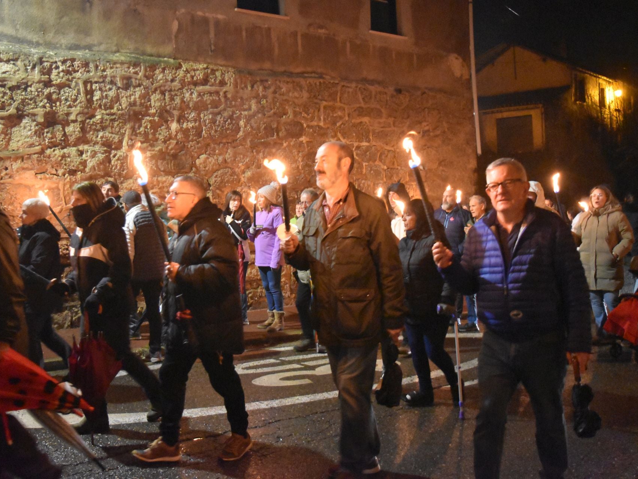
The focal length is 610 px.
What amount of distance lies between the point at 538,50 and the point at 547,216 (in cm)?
2942

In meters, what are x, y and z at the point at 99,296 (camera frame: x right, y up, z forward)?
(-1.69, -0.44, 4.68)

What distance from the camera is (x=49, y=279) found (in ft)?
19.9

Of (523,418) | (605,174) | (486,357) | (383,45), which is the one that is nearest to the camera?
(486,357)

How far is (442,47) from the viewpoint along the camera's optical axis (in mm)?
13988

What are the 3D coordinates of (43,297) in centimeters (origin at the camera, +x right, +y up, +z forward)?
(-252, -53, 555)

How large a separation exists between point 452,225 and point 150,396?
19.3 feet

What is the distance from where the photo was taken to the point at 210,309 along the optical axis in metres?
4.14

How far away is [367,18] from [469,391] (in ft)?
30.4

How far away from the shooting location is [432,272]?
5.36 meters

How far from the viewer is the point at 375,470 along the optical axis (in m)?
3.91

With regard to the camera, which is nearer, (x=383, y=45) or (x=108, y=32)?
(x=108, y=32)

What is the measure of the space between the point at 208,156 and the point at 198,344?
7201 millimetres

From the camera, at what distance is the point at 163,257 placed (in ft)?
24.4

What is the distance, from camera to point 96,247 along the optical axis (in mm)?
4858

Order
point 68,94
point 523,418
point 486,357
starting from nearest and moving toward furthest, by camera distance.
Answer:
point 486,357
point 523,418
point 68,94

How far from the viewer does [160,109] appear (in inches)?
410

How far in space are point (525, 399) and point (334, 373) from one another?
8.42 feet

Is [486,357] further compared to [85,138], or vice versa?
[85,138]

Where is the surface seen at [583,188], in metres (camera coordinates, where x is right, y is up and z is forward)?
(13.74, 2.63, 31.79)

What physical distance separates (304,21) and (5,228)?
9686 millimetres

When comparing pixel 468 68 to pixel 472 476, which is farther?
pixel 468 68

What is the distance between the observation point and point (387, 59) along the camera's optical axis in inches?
514
